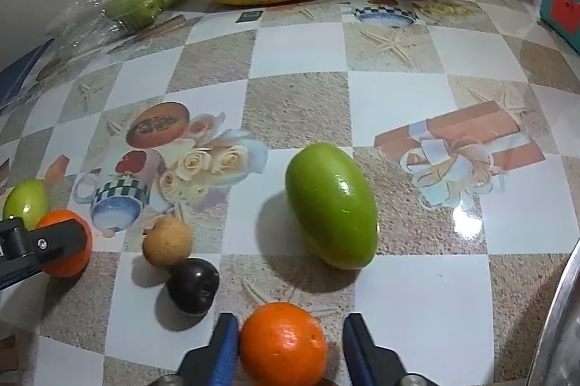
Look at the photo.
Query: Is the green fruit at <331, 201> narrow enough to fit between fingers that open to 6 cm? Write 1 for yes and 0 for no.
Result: 1
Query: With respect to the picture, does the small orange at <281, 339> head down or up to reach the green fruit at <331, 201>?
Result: Up
